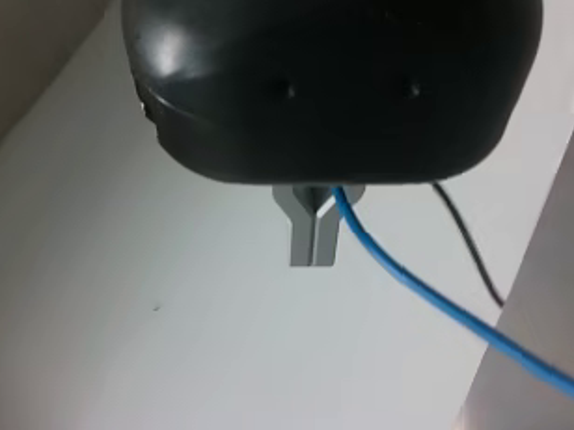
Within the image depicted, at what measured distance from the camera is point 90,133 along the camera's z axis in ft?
6.263

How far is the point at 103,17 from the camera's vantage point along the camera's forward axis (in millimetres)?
2375

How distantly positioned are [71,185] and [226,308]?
82.9 centimetres

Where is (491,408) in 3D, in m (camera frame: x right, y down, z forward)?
(0.085, 0.081, 0.238)

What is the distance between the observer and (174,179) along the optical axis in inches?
61.67

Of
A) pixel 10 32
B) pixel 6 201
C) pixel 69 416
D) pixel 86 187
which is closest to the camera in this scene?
pixel 69 416

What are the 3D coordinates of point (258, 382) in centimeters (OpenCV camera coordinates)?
(-5.7, 32.9, 109.9)

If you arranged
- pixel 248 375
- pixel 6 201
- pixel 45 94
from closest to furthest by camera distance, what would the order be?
pixel 248 375 < pixel 6 201 < pixel 45 94

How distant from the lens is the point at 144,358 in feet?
4.101

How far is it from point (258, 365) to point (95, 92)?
1364mm

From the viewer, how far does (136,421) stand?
1.175 metres

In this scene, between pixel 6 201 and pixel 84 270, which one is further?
pixel 6 201

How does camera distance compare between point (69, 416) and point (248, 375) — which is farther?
point (69, 416)

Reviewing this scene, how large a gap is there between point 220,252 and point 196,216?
155 mm

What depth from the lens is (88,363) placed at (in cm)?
131.6

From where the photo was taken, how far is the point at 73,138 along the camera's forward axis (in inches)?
76.27

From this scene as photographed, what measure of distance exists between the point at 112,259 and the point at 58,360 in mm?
285

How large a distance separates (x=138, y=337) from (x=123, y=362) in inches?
2.46

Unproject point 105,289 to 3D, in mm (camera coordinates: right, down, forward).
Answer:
(-465, 191, 1431)

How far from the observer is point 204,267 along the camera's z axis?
1325 millimetres

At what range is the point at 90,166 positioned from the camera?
1.790 meters

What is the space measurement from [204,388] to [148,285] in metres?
0.335

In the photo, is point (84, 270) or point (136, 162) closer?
point (84, 270)
